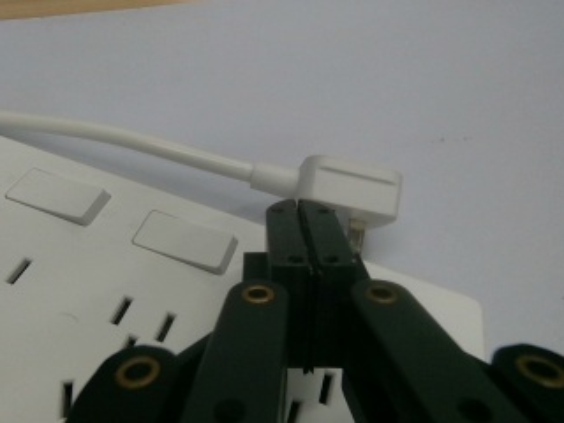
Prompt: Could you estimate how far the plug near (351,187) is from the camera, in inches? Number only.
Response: 5

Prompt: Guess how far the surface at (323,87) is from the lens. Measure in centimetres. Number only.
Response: 22

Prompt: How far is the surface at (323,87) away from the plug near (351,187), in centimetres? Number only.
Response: 11

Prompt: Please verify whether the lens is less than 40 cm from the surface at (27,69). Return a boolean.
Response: True

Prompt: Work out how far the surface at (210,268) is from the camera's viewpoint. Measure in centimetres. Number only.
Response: 11

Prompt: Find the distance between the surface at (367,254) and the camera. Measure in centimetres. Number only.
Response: 16

